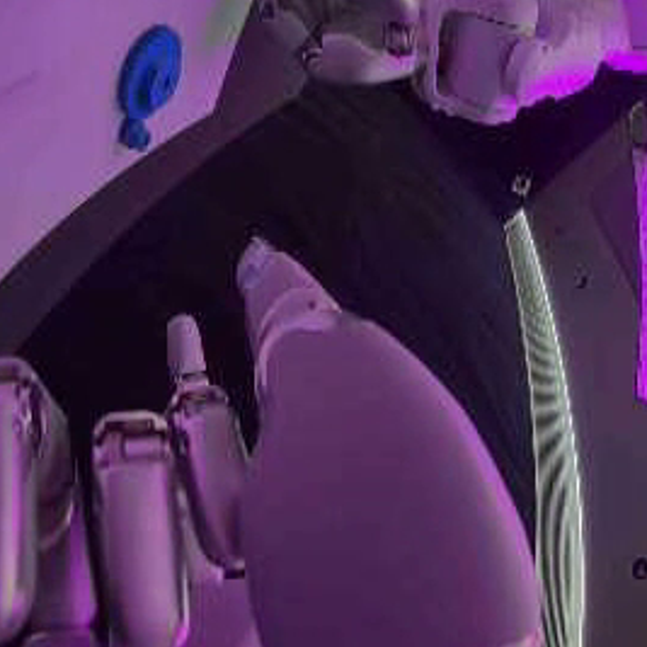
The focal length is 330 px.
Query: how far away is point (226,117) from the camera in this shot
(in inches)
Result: 17 inches
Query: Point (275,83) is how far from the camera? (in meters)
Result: 0.52 meters
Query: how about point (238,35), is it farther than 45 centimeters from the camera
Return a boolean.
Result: false
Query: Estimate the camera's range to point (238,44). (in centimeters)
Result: 32 centimeters
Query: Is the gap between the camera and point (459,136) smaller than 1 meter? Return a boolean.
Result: false
